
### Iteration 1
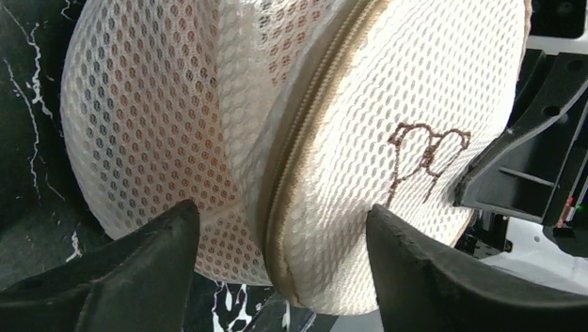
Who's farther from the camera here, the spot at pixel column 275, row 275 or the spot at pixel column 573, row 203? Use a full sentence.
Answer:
As for the spot at pixel column 275, row 275 and the spot at pixel column 573, row 203, the farther away is the spot at pixel column 573, row 203.
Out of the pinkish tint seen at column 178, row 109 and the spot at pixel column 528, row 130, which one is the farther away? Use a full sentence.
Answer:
Out of the pinkish tint seen at column 178, row 109 and the spot at pixel column 528, row 130, the one further from the camera is the spot at pixel column 528, row 130.

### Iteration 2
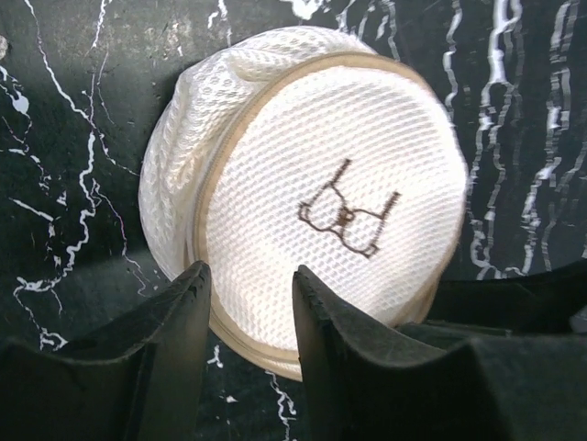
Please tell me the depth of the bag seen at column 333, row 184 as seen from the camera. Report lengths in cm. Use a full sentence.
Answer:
The z-distance from the camera to the bag seen at column 333, row 184 is 19.7cm.

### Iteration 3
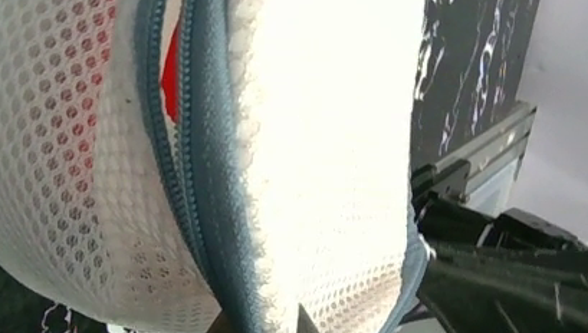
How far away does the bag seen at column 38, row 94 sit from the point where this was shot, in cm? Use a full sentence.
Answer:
The bag seen at column 38, row 94 sits 13.0cm from the camera.
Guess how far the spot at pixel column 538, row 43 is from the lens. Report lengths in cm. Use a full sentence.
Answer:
The spot at pixel column 538, row 43 lies at roughly 69.1cm from the camera.

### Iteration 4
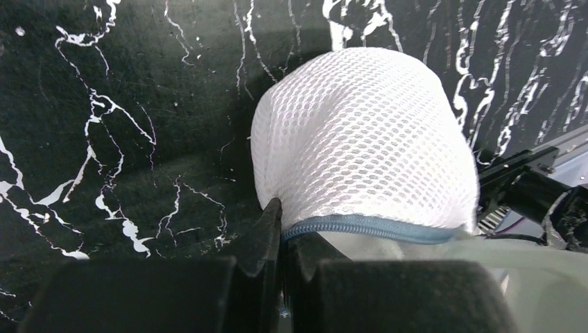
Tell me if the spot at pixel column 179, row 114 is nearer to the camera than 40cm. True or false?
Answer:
true
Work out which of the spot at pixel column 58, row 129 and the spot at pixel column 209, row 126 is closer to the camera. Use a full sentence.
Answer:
Weighing the spot at pixel column 58, row 129 against the spot at pixel column 209, row 126 for camera distance, the nearer is the spot at pixel column 58, row 129.
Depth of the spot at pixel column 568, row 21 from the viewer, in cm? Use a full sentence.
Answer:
The z-distance from the camera to the spot at pixel column 568, row 21 is 31.9cm.
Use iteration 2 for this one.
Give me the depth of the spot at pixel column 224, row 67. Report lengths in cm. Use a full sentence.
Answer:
The estimated depth of the spot at pixel column 224, row 67 from the camera is 16.4cm.
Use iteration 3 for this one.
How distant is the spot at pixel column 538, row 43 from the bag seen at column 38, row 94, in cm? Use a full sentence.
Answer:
From the bag seen at column 38, row 94 to the spot at pixel column 538, row 43 it is 65.4cm.
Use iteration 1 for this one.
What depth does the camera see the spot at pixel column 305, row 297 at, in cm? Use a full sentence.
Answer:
From the look of it, the spot at pixel column 305, row 297 is 13.9cm from the camera.
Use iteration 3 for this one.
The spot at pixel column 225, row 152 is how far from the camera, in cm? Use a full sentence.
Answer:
The distance between the lens and the spot at pixel column 225, row 152 is 10.2cm.
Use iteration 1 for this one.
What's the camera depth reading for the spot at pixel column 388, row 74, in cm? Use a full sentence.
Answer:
Seen from the camera, the spot at pixel column 388, row 74 lies at a depth of 12.2cm.
